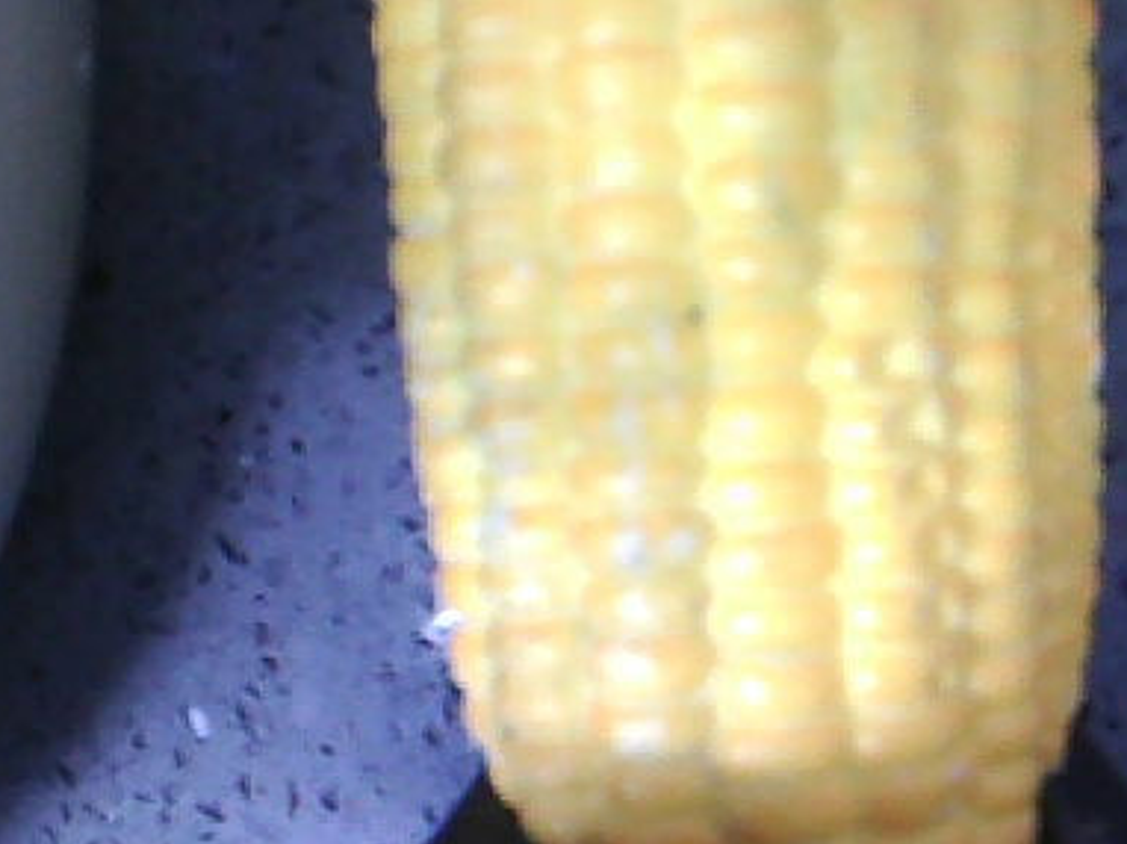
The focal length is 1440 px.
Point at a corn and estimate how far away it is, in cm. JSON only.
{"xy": [741, 329], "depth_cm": 7.9}
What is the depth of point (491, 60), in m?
0.080
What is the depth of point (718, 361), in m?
0.079
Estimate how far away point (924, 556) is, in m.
0.082
